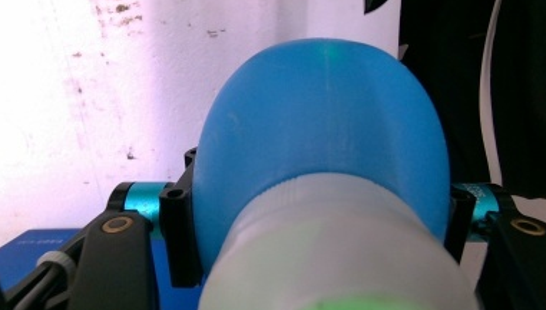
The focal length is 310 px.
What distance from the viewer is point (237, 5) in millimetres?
263

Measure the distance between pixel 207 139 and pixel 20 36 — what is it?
0.29m

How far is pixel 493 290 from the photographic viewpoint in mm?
81

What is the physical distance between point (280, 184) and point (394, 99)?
4.3 centimetres

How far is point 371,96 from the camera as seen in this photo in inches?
3.55

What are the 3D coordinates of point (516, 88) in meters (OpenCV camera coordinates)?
(0.264, -0.072, 0.334)

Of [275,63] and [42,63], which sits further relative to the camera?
[42,63]

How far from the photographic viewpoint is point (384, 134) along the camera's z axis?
0.09 metres

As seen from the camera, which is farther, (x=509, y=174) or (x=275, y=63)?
(x=509, y=174)

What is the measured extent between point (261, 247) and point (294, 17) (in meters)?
0.24

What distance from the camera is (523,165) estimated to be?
36.7 cm

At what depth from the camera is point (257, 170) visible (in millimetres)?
87

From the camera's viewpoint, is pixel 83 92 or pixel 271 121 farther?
pixel 83 92

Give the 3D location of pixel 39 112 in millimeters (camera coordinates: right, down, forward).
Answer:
(-221, -40, 292)

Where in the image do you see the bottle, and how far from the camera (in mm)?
(323, 131), 86 mm

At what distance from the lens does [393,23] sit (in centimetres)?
26.2

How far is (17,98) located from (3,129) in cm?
3.7

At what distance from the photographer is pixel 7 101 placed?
291 mm
